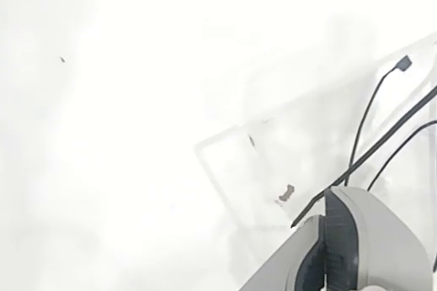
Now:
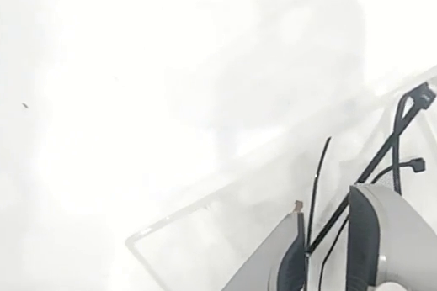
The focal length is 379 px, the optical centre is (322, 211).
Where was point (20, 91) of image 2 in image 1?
[60, 46]
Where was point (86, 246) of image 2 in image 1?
[93, 195]
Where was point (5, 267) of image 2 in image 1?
[15, 203]
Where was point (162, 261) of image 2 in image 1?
[160, 221]
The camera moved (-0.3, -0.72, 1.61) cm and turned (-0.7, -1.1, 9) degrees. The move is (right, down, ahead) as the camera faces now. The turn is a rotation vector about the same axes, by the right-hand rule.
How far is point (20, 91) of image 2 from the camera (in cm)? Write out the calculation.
In image 1: (60, 46)
Lens distortion: small
Without the rotation = (60, 46) rotated by (0.7, 1.1, -9) degrees = (47, 85)
Shift in x = 47 - 20 = 27 px
Pixels from centre = 47 - 322 = -275 px
Depth = (focal length × move right - pixels from centre × move ahead) / shift = (379 × (-0.3) - (-275) × 1.61) / 27 = (-113.7 - (-442.75)) / 27 = 329.05 / 27 = 12.2 cm
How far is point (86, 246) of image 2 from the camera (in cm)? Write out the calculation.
In image 1: (93, 195)
Lens distortion: small
Without the rotation = (93, 195) rotated by (0.7, 1.1, -9) degrees = (103, 226)
Shift in y = 226 - 246 = -20 px
Pixels from centre = 226 - 211 = 15 px
Depth = (focal length × move down - pixels from centre × move ahead) / shift = (379 × (-0.72) - 15 × 1.61) / (-20) = (-272.88 - 24.15) / (-20) = -297.03 / (-20) = 14.9 cm
